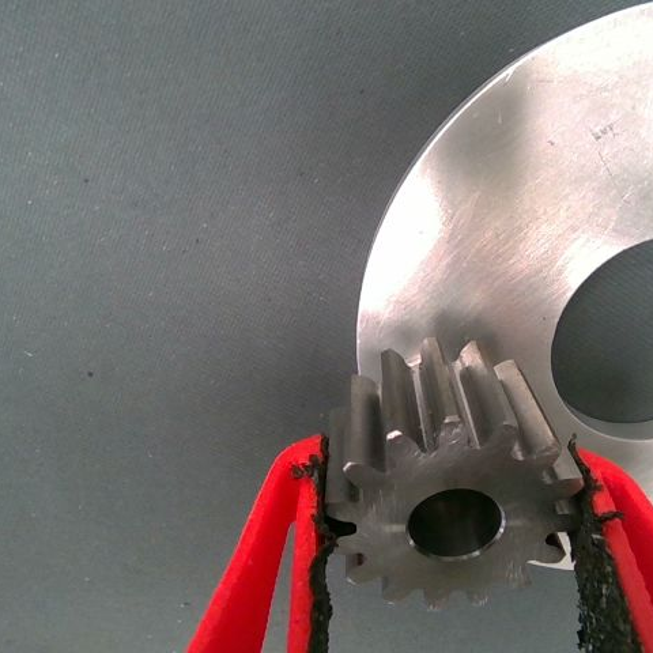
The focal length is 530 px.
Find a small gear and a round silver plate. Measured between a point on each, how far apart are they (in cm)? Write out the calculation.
Small gear: pixel (455, 482), depth ≈ 8.0 cm
Round silver plate: pixel (566, 163), depth ≈ 10.4 cm
Gap across the image ≈ 6.1 cm
Depth gap = 10.4 - 8.0 = 2.4 cm
Distance = √(gap across the image² + depth gap²) = √(6.1² + 2.4²) = 6.6 cm
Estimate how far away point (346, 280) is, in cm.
12.4
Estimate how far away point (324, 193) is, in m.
0.116
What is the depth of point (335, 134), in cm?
11.1
